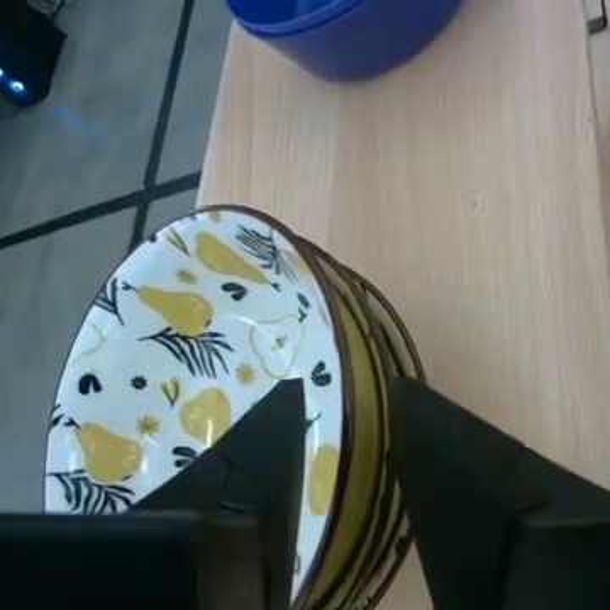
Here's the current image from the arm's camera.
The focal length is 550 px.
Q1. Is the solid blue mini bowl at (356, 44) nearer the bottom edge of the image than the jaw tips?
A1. No.

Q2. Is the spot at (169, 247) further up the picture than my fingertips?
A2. Yes.

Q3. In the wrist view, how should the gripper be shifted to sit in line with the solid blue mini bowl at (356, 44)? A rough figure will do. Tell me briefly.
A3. I'd say 13 millimetres right and 83 millimetres up.

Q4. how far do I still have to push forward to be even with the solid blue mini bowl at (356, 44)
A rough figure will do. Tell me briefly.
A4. About 165 millimetres.

